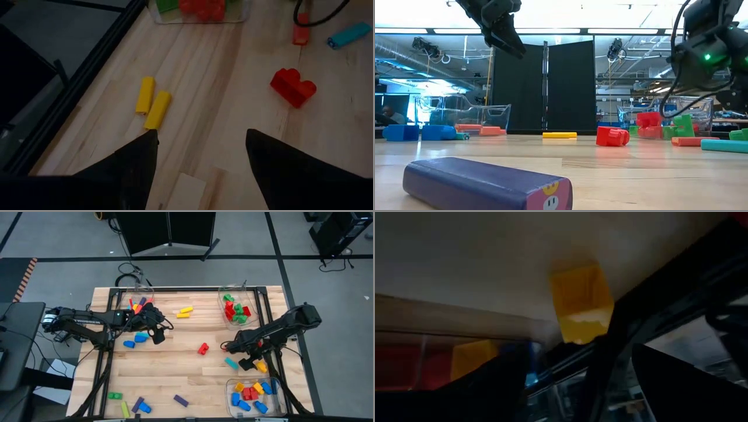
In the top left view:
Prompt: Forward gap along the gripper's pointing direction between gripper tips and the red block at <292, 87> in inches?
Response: 7.6 inches

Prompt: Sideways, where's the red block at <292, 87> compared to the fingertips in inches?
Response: 6.1 inches right

